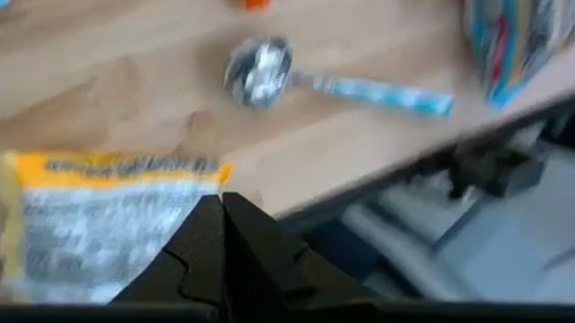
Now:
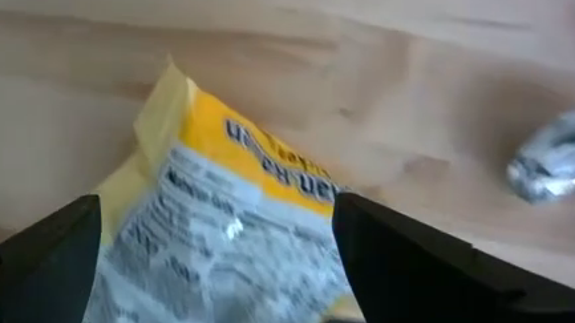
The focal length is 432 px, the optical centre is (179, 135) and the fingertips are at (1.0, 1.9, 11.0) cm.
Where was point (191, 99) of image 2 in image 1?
[14, 165]
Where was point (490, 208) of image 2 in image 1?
[252, 121]
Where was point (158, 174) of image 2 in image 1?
[22, 214]
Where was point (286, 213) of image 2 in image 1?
[114, 194]
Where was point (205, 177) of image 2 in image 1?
[48, 201]
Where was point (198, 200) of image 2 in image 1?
[52, 215]
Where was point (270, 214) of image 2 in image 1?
[104, 200]
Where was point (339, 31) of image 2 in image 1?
[87, 75]
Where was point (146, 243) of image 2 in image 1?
[41, 256]
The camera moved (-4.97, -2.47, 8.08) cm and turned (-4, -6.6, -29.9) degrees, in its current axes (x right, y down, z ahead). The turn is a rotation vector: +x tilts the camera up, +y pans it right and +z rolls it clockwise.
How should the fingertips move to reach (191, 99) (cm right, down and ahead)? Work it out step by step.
Match in image 1: (14, 165)
Lens distortion: small
Without the rotation = (14, 165) rotated by (4, 6.6, 29.9) degrees = (81, 65)
Parallax in x = 81 - 191 = -110 px
Pixels from centre = 81 - 179 = -98 px
Depth = (focal length × move right - pixels from centre × move ahead) / parallax = (432 × (-4.97) - (-98) × 8.08) / (-110) = (-2147.04 - (-791.84)) / (-110) = -1355.2 / (-110) = 12.3 cm
Right of the camera = (x - centre x) × depth / focal length = (191 - 179) × 12.3 / 432 = 0.3 cm
Down from the camera = (y - centre y) × depth / focal length = (99 - 135) × 12.3 / 432 = -1.0 cm
From the fingertips = (right, down, depth) - fingertips = (0.3, -1.0, 12.3) - (1.0, 1.9, 11.0) = (-0.7, -2.9, 1.3) cm
Would closing now pinch that exact spot? no
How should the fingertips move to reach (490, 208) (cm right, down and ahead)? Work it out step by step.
Match in image 1: (252, 121)
Lens distortion: small
Without the rotation = (252, 121) rotated by (4, 6.6, 29.9) degrees = (307, 144)
Parallax in x = 307 - 490 = -183 px
Pixels from centre = 307 - 179 = 128 px
Depth = (focal length × move right - pixels from centre × move ahead) / parallax = (432 × (-4.97) - 128 × 8.08) / (-183) = (-2147.04 - 1034.24) / (-183) = -3181.28 / (-183) = 17.4 cm
Right of the camera ≈ 12.7 cm
Down from the camera ≈ 2.9 cm
From the fingertips = (right, down, depth) - fingertips = (12.7, 2.9, 17.4) - (1.0, 1.9, 11.0) = (11.7, 1.0, 6.4) cm
Would closing now pinch that exact spot? no
